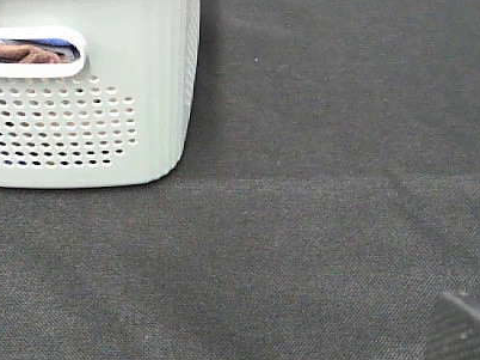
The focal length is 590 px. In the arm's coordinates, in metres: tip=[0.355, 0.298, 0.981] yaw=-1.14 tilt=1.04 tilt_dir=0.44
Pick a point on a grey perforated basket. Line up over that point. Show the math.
Grey perforated basket: pixel (30, 111)
Where the gripper would land: below the picture
Gap right in the picture ≈ -0.103 m
Gap up in the picture ≈ 0.226 m
Picture right, in the arm's axes = (cos(yaw), sin(yaw)) = (cos(-1.14), sin(-1.14)) = (0.418, -0.909)
Picture up, in the arm's axes = (-sin(yaw), cos(yaw)) = (0.909, 0.418)
Move = gap right × picture right + gap up × picture up = -0.103 × (0.418, -0.909) + 0.226 × (0.909, 0.418) = (0.162, 0.188) m
Goal = tip + move = (0.355, 0.298) + (0.162, 0.188) = (0.517, 0.486) m
Length of the move = √(0.162² + 0.188²) = 0.248 m
Lined up before moving (within 0.02 m)? 0.248 ≥ 0.02, so no
